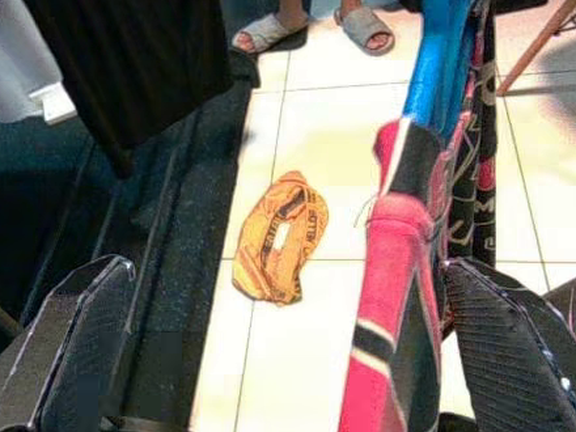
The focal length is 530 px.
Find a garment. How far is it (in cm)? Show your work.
Position in the image: (284, 229)
Endpoints: (244, 224), (313, 248)
Size in pixels = √((313 - 244)² + (248 - 224)²) = 73 px
Actual size ≈ 15.9 cm
Depth = focal length × actual size / size in pixels = 530 × 15.9 / 73 = 115.4 cm
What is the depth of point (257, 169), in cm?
127.5
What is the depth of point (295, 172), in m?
1.24
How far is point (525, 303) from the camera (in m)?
0.09
